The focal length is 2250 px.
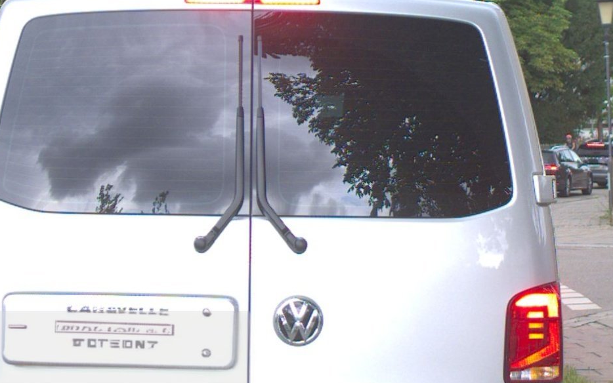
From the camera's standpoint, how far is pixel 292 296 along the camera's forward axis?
6.10m

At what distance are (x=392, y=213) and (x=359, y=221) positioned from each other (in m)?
0.09

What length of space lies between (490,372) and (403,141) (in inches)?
26.4

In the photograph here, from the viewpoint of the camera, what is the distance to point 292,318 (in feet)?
19.9

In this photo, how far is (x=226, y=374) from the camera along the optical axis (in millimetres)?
6098

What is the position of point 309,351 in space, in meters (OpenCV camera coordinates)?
(0.01, 0.43, 6.04)

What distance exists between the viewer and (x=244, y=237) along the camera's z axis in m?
5.98

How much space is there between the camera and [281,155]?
6.19 metres

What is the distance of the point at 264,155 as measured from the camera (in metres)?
6.17

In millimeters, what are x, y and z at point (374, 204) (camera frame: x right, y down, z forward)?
(182, 34, 6059)

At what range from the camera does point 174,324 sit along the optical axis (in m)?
6.05

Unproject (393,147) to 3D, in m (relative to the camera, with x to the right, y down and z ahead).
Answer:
(0.24, -0.12, 6.11)

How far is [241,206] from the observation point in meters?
6.18

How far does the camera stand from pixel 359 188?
6.04 meters
